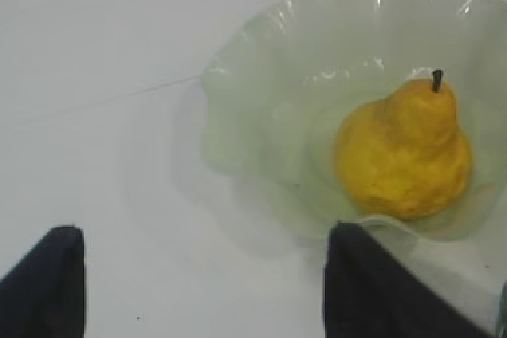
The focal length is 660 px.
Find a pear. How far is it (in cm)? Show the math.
Pixel: (403, 149)
Endpoints: (341, 185), (462, 129)
Size in pixels = sqrt((462 - 341)^2 + (185 - 129)^2) = 133 px
Physical size: about 7.1 cm
Distance from the camera = focal length * physical size / size in pixels = 660 * 7.1 / 133 = 35.2 cm
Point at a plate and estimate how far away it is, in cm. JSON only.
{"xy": [258, 67], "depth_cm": 45.6}
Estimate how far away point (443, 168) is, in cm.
35.1
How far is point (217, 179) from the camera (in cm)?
43.7
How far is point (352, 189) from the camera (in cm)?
36.6
